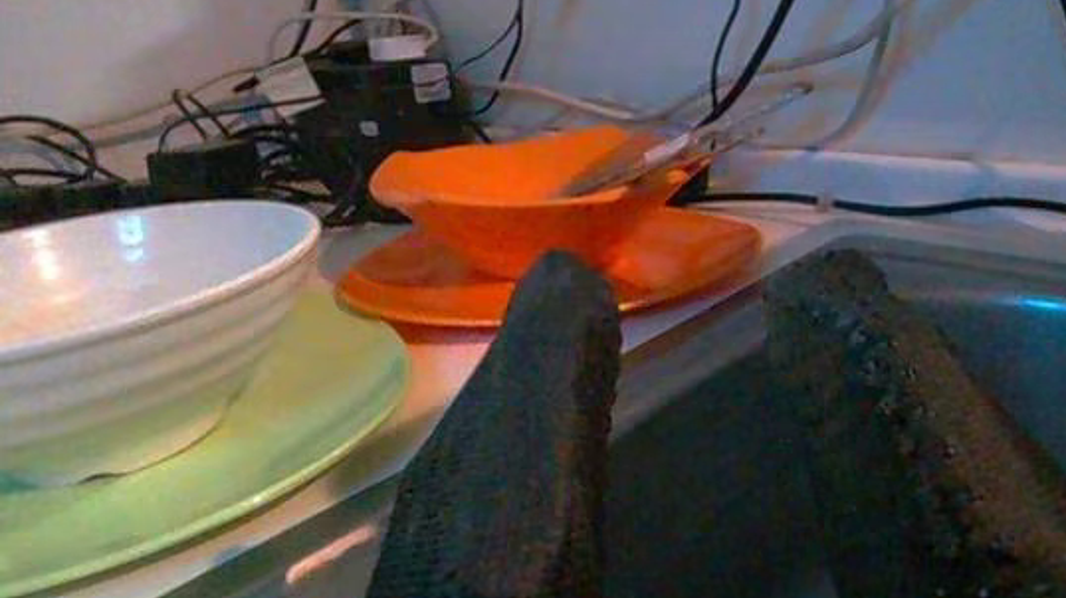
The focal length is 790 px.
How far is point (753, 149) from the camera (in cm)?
56.7
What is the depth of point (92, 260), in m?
0.319
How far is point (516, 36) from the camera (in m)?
0.691
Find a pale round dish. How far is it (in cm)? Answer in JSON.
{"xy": [143, 315], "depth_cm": 21.9}
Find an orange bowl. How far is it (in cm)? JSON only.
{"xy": [504, 179], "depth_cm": 51.3}
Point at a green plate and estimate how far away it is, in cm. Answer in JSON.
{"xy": [331, 377], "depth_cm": 32.0}
